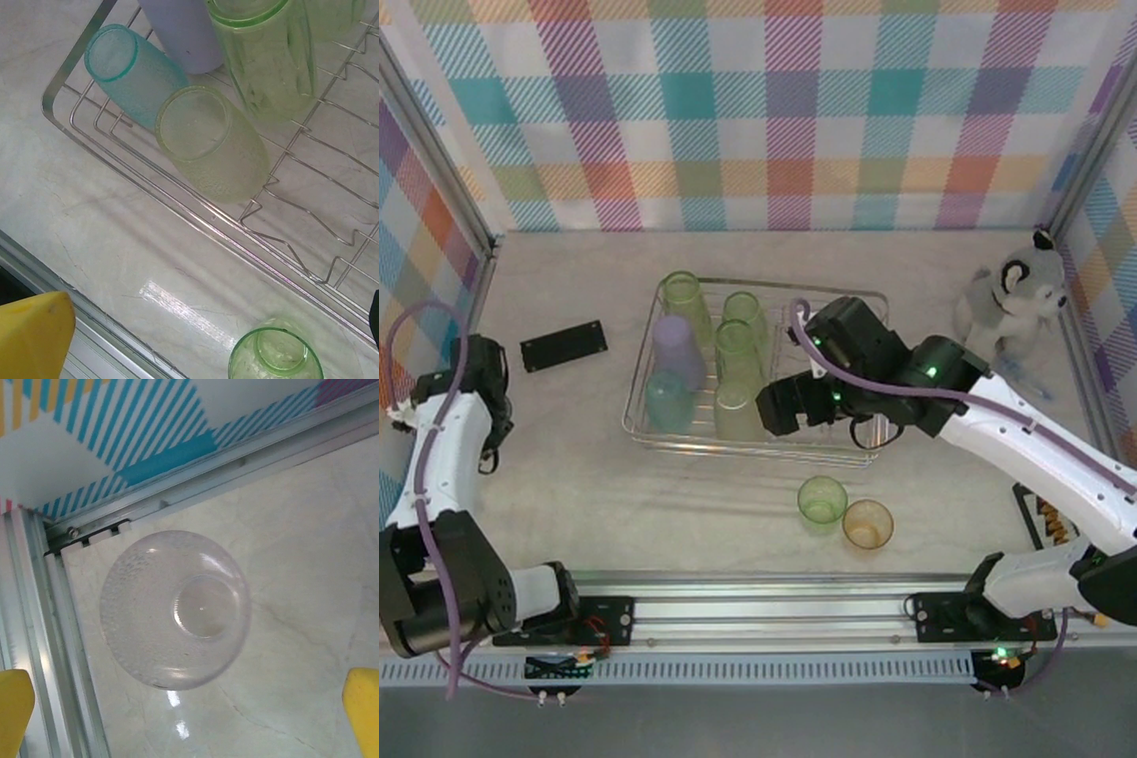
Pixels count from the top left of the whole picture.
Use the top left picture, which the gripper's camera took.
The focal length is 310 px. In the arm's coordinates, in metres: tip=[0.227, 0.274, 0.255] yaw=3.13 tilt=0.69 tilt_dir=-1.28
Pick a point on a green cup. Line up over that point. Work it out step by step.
Green cup: pixel (276, 358)
Spot straight below the gripper: (276, 266)
Gap right in the image: about -0.004 m
Gap up in the image: about -0.089 m
Image right, in the arm's axes = (cos(yaw), sin(yaw)) = (cos(3.13), sin(3.13)) = (-1.000, 0.012)
Image up, in the arm's axes = (-sin(yaw), cos(yaw)) = (-0.012, -1.000)
Move = gap right * image right + gap up * image up = -0.004 * (-1.000, 0.012) + (-0.089) * (-0.012, -1.000) = (0.005, 0.089) m
Target = tip + move = (0.227, 0.274) + (0.005, 0.089) = (0.232, 0.363) m
Distance to move = sqrt(0.005^2 + 0.089^2) = 0.089 m
Lined up before the move (within 0.02 m)? 0.089 >= 0.02, so no
